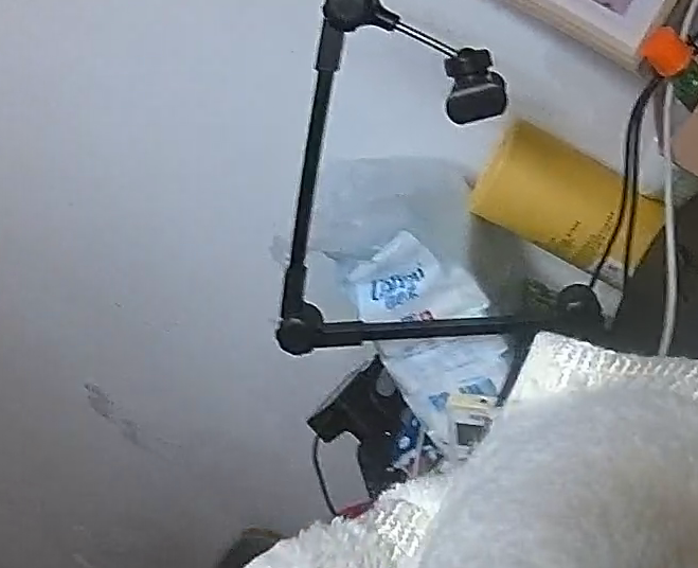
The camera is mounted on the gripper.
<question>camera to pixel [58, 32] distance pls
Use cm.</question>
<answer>The camera is 72.0cm from pixel [58, 32].</answer>
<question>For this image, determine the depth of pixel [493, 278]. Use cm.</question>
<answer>56.5cm from the camera.</answer>
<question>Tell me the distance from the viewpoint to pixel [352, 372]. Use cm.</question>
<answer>That's 80.9cm.</answer>
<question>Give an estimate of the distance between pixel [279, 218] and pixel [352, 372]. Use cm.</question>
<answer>~17.4cm</answer>
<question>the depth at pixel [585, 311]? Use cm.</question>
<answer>About 50.2cm from the camera.</answer>
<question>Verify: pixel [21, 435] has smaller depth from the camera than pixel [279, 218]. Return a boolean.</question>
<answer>false</answer>
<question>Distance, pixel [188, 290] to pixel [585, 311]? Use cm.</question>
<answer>I'd say 51.8cm.</answer>
